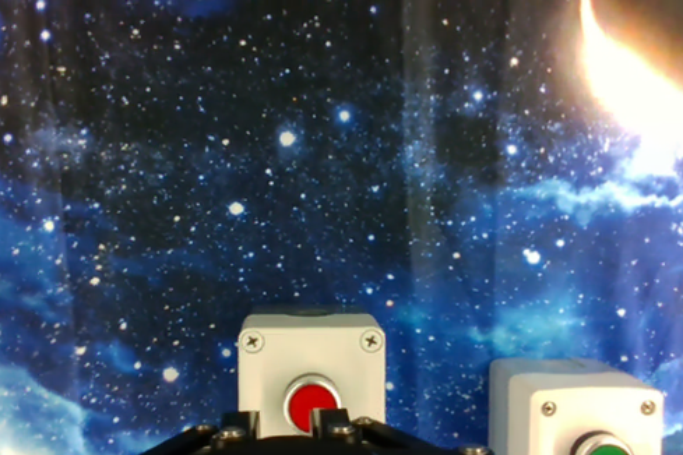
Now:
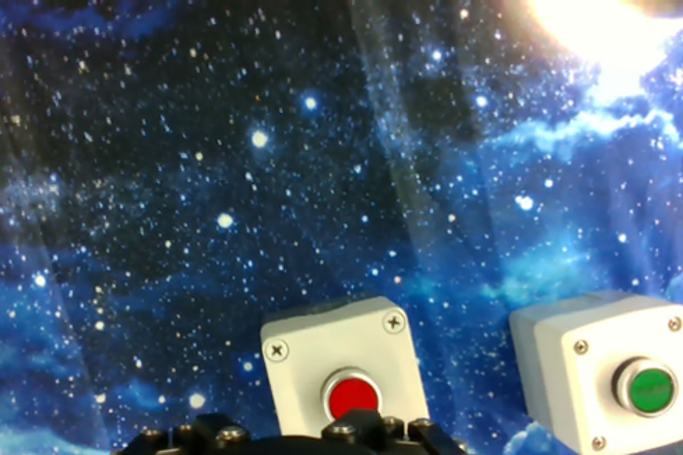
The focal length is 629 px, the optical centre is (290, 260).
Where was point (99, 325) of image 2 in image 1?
[95, 281]
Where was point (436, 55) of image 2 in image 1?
[477, 95]
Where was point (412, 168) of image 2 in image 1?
[429, 199]
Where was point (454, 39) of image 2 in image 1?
[499, 85]
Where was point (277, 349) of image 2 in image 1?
[252, 341]
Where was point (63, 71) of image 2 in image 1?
[116, 34]
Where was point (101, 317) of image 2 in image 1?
[98, 273]
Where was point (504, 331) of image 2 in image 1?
[483, 376]
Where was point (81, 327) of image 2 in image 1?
[78, 278]
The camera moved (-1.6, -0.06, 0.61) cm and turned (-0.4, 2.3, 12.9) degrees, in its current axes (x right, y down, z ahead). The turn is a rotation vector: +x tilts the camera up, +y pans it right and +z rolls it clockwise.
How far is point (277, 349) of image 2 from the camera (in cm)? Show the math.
In image 1: (252, 341)
Lens distortion: small
Corrected for the turn = (252, 341) rotated by (0.4, -2.3, -12.9) degrees = (245, 346)
Disparity in x = 245 - 277 = -32 px
Pixels from centre = 245 - 290 = -45 px
Depth = (focal length · move right - pixels from centre · move ahead) / disparity = (629 · (-1.6) - (-45) · 0.61) / (-32) = (-1006.4 - (-27.45)) / (-32) = -978.95 / (-32) = 30.6 cm
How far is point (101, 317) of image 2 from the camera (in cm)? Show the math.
In image 1: (98, 273)
Lens distortion: small
Corrected for the turn = (98, 273) rotated by (0.4, -2.3, -12.9) degrees = (78, 315)
Disparity in x = 78 - 101 = -23 px
Pixels from centre = 78 - 290 = -212 px
Depth = (focal length · move right - pixels from centre · move ahead) / disparity = (629 · (-1.6) - (-212) · 0.61) / (-23) = (-1006.4 - (-129.32)) / (-23) = -877.08 / (-23) = 38.1 cm
